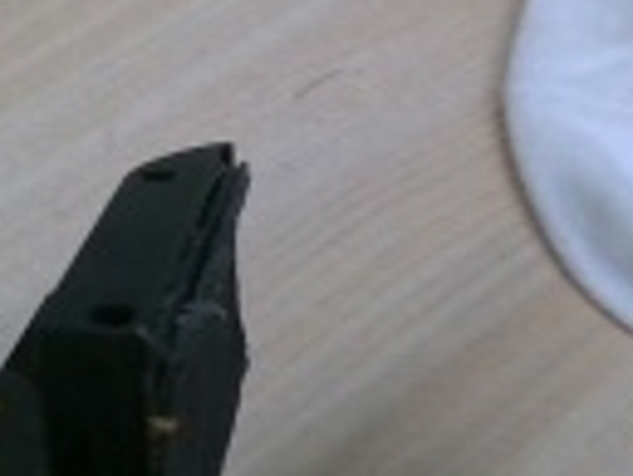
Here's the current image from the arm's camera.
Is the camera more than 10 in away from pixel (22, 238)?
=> No.
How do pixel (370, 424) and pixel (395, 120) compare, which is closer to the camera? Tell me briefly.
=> Pixel (370, 424), by the look of it.
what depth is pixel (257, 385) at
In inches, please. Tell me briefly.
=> 5.4 in or so.
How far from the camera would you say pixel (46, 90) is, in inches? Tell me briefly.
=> About 6.1 in from the camera.
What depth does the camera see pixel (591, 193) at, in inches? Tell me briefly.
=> 6.2 in, roughly.
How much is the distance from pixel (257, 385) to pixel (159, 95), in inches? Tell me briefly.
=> Just about 1.8 in.
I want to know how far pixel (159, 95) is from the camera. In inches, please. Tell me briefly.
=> Approximately 6.1 in.
